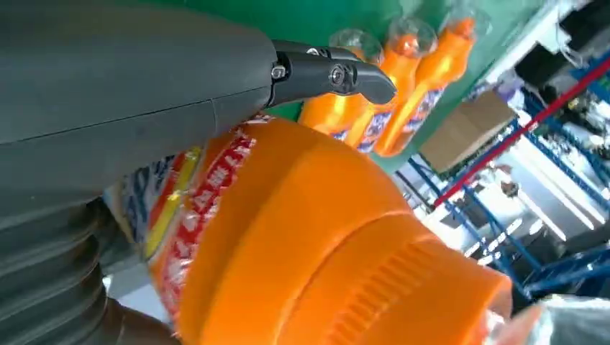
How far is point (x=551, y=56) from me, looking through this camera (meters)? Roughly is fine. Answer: 0.76
